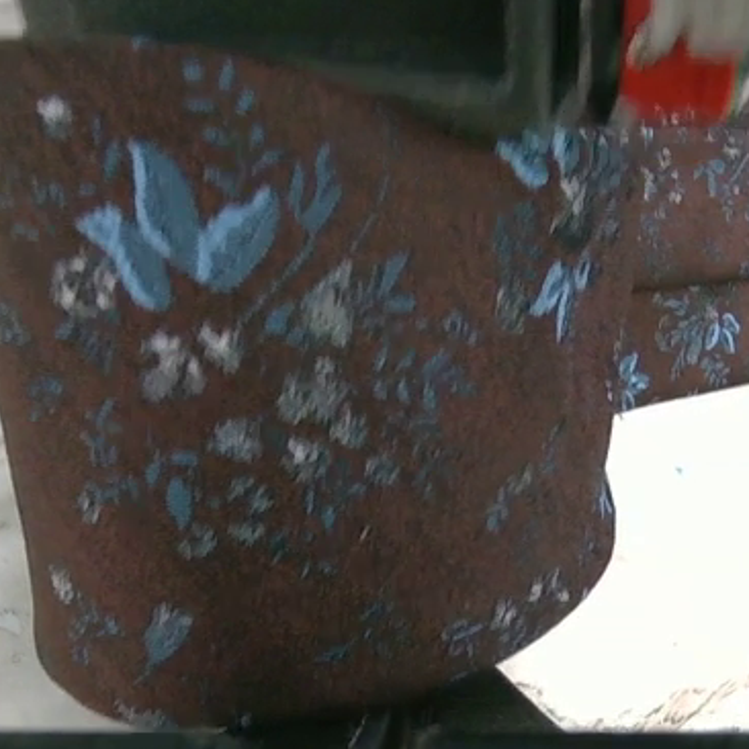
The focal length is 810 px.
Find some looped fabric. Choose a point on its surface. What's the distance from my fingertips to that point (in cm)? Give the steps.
Where the fingertips would meet: at (418, 599), depth ≈ 14.9 cm
Looped fabric: at (314, 363), depth ≈ 7.2 cm
Ahead = object depth − fingertip depth = 7.2 − 14.9 = -7.7 cm
Right of the fingertips ≈ -0.6 cm
Down from the fingertips ≈ -3.1 cm
Straight-line distance = √(ahead² + right² + down²) = √((-7.7)² + (-0.6)² + (-3.1)²) = 8.3 cm
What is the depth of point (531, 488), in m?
0.087
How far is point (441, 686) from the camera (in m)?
0.089
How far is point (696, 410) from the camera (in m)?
0.199
